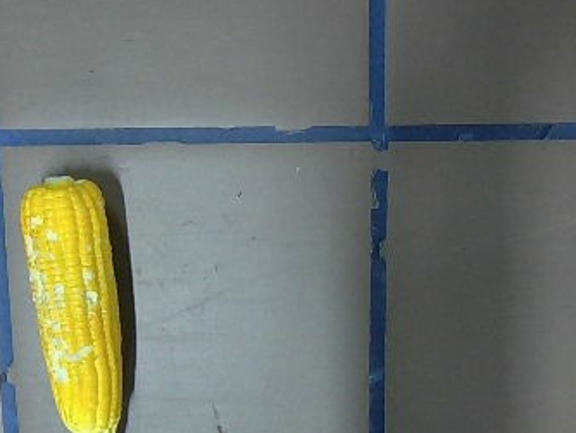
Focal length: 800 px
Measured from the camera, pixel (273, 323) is 509 mm away.
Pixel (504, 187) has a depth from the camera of 493 mm.
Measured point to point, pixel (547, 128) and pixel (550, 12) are 68 mm apart.
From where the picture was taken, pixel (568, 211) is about 496 mm away.
